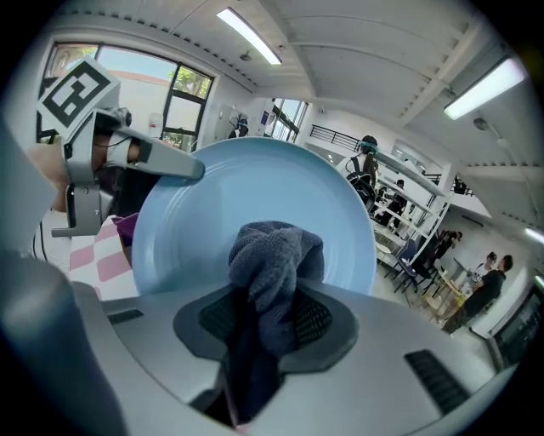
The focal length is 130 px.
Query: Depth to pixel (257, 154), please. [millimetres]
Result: Pixel (257, 154) sits about 166 millimetres away.
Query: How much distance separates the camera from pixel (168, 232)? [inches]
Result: 5.4 inches, roughly.
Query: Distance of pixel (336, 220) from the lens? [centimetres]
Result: The depth is 14.6 centimetres.
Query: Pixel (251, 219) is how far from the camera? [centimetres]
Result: Roughly 15.9 centimetres.
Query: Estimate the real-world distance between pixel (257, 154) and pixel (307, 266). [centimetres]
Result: That's roughly 15.0 centimetres.
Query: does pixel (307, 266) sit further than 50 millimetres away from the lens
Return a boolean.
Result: True
